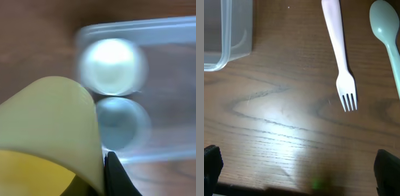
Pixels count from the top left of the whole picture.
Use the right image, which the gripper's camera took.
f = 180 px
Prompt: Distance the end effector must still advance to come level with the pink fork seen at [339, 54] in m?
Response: 0.171

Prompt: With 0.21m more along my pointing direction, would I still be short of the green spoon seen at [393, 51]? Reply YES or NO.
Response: NO

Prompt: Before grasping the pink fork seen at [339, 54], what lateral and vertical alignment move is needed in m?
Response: right 0.058 / up 0.024

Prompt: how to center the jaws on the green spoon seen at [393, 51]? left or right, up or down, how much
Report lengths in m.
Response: right 0.129 / up 0.029

